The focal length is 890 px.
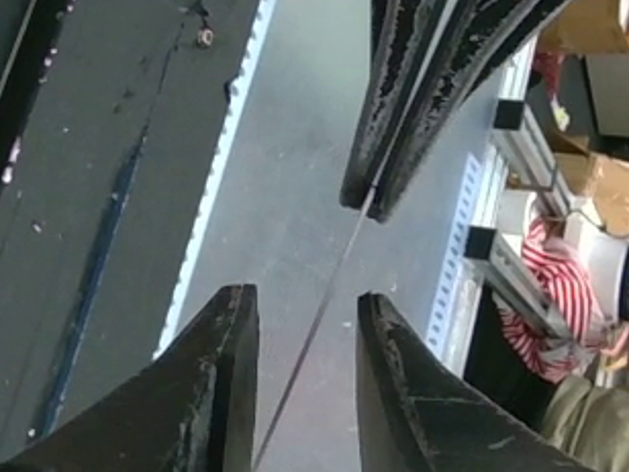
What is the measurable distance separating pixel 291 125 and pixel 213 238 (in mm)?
92

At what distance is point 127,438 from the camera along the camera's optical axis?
0.085m

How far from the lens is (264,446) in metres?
0.512

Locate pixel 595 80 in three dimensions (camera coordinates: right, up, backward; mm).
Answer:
(1486, 825, -4666)

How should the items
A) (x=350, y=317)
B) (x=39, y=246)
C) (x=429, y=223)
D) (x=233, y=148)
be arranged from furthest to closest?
1. (x=429, y=223)
2. (x=350, y=317)
3. (x=233, y=148)
4. (x=39, y=246)

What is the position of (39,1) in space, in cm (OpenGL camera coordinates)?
(-10.4, 8.8, -32.7)

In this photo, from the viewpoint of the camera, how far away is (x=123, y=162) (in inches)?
14.72

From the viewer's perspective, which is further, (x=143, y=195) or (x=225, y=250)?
(x=225, y=250)

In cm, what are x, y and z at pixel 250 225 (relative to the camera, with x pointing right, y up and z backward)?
(-3.4, 0.6, -46.9)

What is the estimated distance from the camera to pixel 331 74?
0.527 meters

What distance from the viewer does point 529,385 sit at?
3.822 feet

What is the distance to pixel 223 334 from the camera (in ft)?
0.393

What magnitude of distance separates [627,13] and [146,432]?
332.8 centimetres

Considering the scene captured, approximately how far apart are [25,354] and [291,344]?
212 millimetres

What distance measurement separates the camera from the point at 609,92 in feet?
15.176

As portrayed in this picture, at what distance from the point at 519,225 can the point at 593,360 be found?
31.4 cm

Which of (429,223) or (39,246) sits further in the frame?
(429,223)

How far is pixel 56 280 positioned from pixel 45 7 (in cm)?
10.6

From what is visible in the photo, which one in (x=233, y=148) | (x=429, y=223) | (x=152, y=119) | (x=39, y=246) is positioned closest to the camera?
(x=39, y=246)

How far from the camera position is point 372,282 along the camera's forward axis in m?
0.618

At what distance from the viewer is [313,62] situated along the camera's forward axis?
0.507 m

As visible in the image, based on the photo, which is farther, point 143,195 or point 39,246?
point 143,195

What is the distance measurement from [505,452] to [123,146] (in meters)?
0.311
